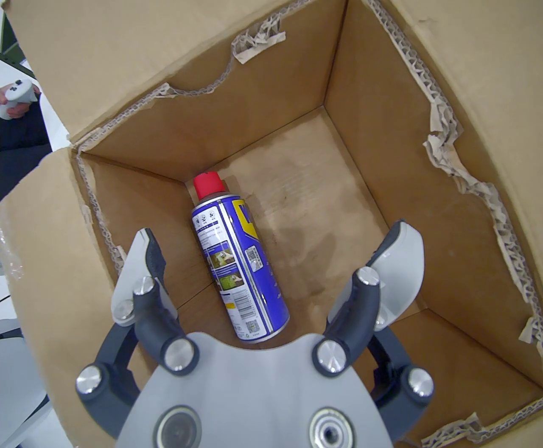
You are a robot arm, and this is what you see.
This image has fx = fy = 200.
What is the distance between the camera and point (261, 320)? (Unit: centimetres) Along the camera's viewing axis, point (261, 320) is 20.5 cm out.
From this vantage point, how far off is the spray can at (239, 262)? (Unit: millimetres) Relative to the camera, the spray can at (239, 262) sits at a depth of 211 mm.
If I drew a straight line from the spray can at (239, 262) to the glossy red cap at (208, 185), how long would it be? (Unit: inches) Going straight from the spray can at (239, 262) to the glossy red cap at (208, 185) covers 3.8 in.
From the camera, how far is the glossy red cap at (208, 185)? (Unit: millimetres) Seen from the camera, the glossy red cap at (208, 185) lies at a depth of 235 mm.
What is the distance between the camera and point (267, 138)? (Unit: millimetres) The depth of point (267, 138) is 271 mm.
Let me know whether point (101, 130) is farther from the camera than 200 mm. No.
